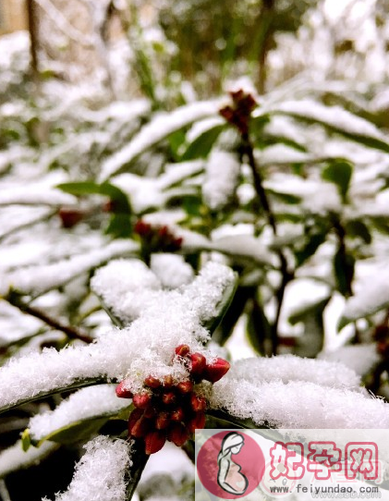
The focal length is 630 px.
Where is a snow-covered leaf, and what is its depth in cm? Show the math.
Position in the image: (157, 134)
Edge pixels: (101, 174), (217, 101)
Span in pixels = √((217 − 101)² + (174 − 101)²) = 137 px
True span ≈ 7.5 cm
Distance = focal length × true span ÷ span in pixels = 630 × 7.5 ÷ 137 = 34.5 cm
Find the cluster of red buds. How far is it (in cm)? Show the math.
Position in the image: (172, 402)
Edge pixels: (138, 437), (217, 358)
Span in pixels = √((217 − 138)² + (437 − 358)²) = 112 px
True span ≈ 3.4 cm
Distance = focal length × true span ÷ span in pixels = 630 × 3.4 ÷ 112 = 19.1 cm
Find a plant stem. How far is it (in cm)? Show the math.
Position in the image: (273, 226)
Edge pixels: (248, 132), (275, 354)
Span in pixels = √((275 − 248)² + (354 − 132)²) = 224 px
True span ≈ 11.7 cm
Distance = focal length × true span ÷ span in pixels = 630 × 11.7 ÷ 224 = 32.9 cm
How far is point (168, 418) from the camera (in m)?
0.189
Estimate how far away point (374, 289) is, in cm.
26.1
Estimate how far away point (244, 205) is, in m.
0.397
